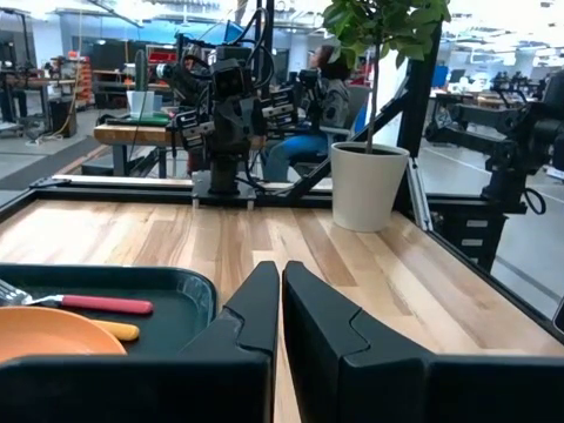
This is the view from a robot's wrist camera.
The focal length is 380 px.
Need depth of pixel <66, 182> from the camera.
Approximately 77.1 cm.
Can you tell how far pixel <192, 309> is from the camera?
I'd estimate 42.1 cm.
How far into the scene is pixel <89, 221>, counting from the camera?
I'd estimate 62.9 cm.
